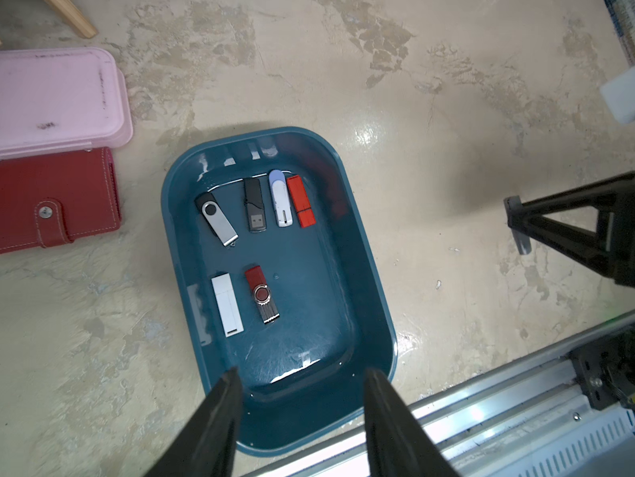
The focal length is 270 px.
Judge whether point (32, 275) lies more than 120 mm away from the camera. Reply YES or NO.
YES.
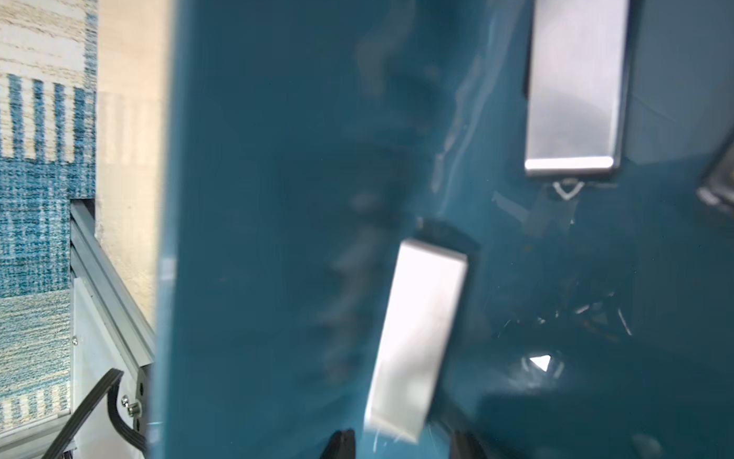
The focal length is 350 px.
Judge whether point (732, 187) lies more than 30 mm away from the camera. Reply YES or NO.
YES.
